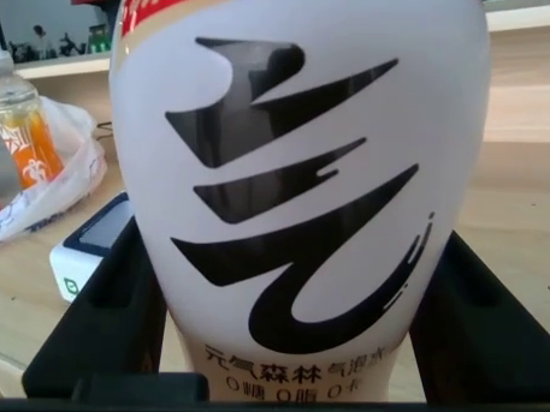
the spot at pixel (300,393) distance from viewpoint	8.5 centimetres
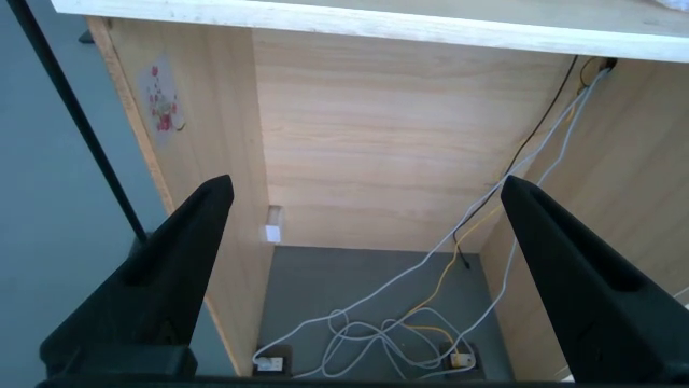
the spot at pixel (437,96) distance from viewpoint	87.1 centimetres
